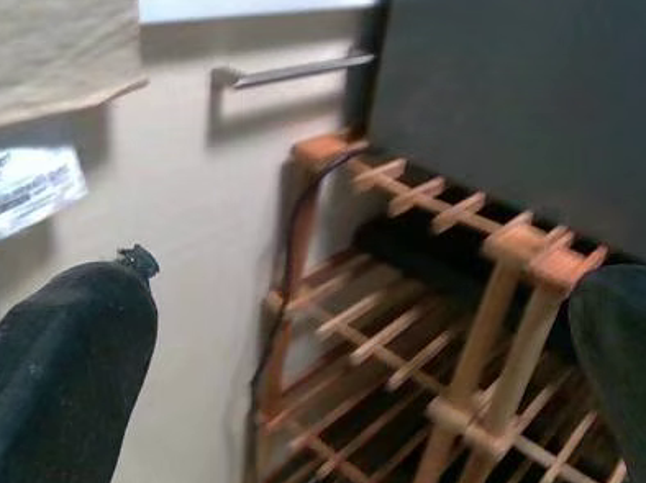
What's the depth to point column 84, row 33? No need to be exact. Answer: approximately 14 inches
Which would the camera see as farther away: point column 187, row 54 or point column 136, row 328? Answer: point column 187, row 54
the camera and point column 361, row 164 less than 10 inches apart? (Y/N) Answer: N
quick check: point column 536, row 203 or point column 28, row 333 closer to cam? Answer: point column 28, row 333
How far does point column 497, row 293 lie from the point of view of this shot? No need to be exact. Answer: approximately 22 inches
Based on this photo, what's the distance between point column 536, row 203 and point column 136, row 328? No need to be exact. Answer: approximately 20 inches
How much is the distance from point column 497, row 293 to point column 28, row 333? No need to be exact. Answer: approximately 21 inches
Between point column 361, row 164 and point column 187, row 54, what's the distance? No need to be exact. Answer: approximately 9 inches
